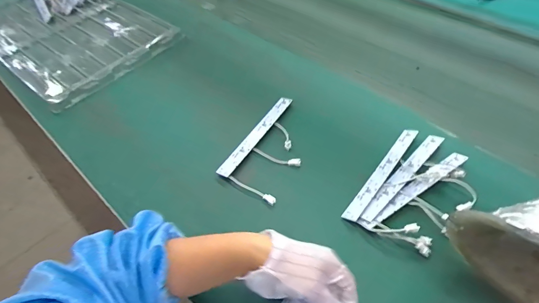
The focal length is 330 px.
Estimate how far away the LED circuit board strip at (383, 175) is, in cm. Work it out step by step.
Edge pixels: (413, 130), (347, 220)
Actual span ≈ 16.8 cm
Span in pixels = √((413 − 347)² + (220 − 130)²) = 112 px
Depth = focal length × actual span / span in pixels = 330 × 16.8 / 112 = 49.5 cm
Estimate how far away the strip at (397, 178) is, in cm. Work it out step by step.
Edge pixels: (437, 136), (362, 219)
Actual span ≈ 16.6 cm
Span in pixels = √((437 − 362)² + (219 − 136)²) = 112 px
Depth = focal length × actual span / span in pixels = 330 × 16.6 / 112 = 48.9 cm
